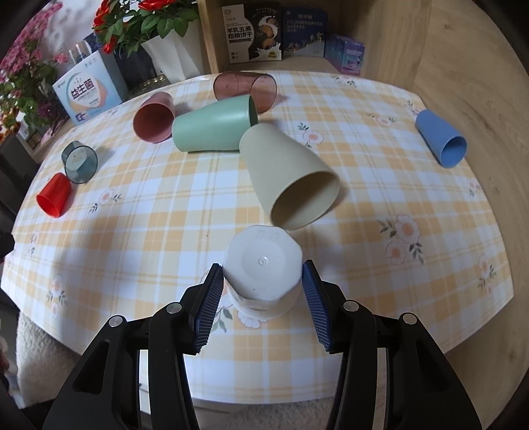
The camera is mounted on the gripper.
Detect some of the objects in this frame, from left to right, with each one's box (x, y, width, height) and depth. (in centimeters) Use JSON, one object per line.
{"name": "red cup", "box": [133, 92, 42, 51], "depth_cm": 29.5}
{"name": "green cup", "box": [172, 95, 86, 57], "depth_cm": 21.5}
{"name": "transparent brown cup", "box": [213, 71, 64, 42], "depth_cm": 28.0}
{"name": "beige cup", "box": [239, 123, 101, 107], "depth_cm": 14.5}

